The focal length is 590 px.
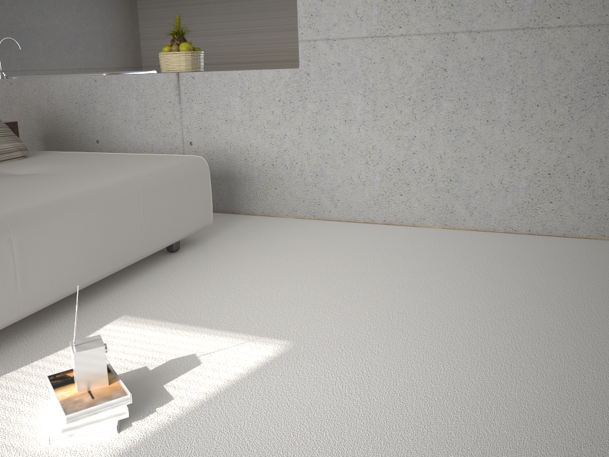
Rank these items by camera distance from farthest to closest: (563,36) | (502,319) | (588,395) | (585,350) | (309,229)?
(309,229) > (563,36) > (502,319) > (585,350) > (588,395)

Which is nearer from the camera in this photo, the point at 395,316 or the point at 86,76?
the point at 395,316

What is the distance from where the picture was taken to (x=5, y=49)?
264 inches

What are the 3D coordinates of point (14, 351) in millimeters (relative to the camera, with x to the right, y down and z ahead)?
(-1105, 465, 2302)

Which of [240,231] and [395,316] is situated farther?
[240,231]

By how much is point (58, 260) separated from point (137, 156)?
4.09 ft

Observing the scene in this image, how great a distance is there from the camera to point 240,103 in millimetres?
4029

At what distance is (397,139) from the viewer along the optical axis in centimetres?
369

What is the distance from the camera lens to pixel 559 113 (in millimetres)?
3302

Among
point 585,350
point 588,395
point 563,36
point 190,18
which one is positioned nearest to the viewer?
point 588,395

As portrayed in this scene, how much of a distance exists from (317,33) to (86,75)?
2027mm

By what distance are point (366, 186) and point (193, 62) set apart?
173 centimetres

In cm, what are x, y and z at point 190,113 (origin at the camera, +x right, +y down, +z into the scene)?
(-82, -83, 420)

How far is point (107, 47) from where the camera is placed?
8269mm

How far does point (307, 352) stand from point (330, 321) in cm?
28

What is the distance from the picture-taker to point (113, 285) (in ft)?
9.67

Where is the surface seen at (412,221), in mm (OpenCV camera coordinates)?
(687, -49, 3792)

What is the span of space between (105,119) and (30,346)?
8.41ft

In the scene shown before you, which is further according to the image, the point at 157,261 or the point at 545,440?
the point at 157,261

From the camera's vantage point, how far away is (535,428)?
1.74 metres

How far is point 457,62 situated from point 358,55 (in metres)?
0.61

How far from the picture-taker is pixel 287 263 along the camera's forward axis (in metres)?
3.18

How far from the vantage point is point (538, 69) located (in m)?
3.28
